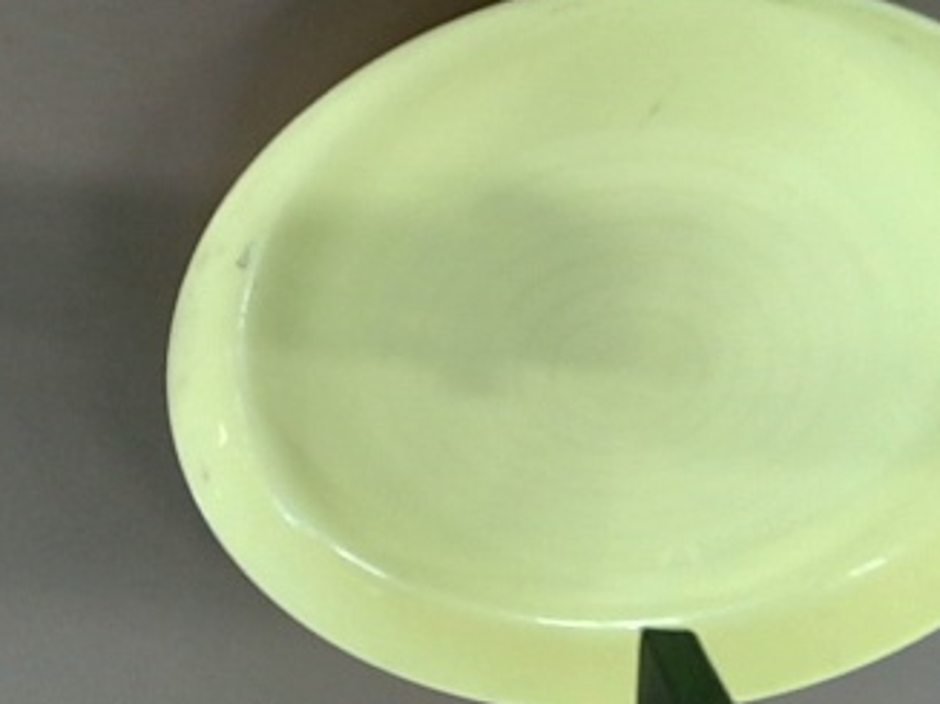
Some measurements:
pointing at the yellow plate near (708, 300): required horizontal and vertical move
74 mm right, 42 mm up.
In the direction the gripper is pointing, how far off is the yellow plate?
62 mm.
